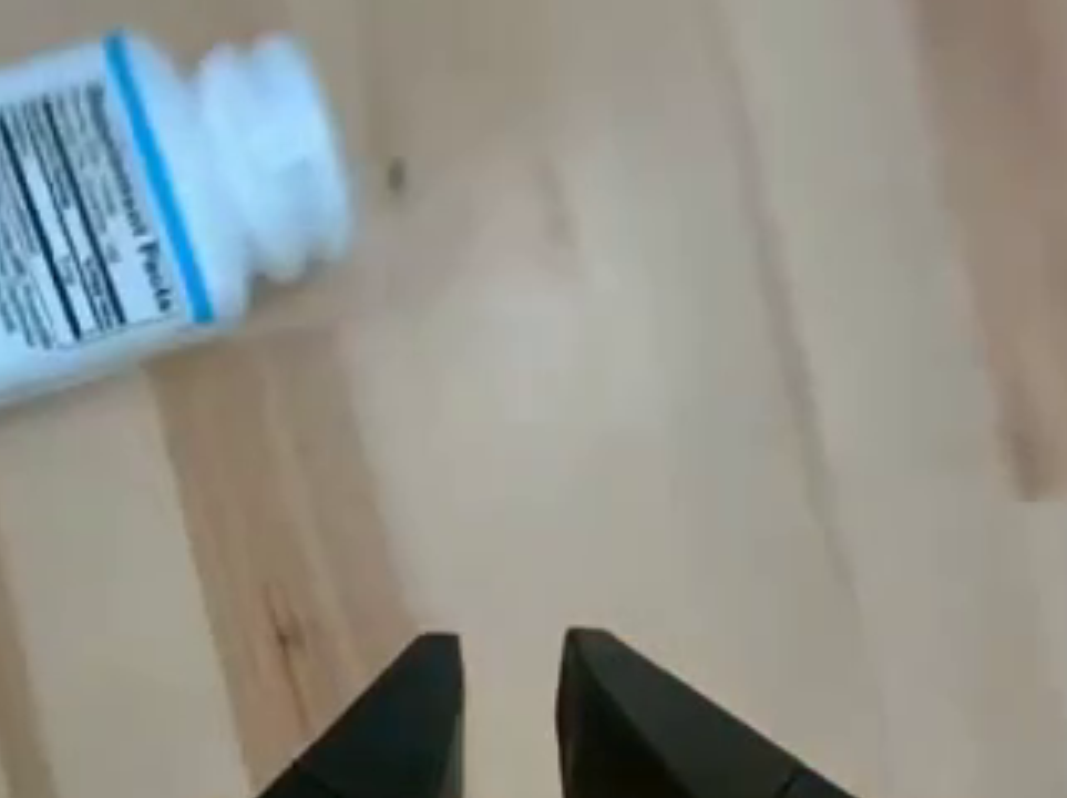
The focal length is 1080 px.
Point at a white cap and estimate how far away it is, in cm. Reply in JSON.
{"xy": [260, 101], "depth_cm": 16.7}
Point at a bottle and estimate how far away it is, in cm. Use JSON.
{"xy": [48, 207], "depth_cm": 15.7}
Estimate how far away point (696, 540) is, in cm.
21.4
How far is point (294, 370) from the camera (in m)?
0.198
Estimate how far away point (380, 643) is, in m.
0.202
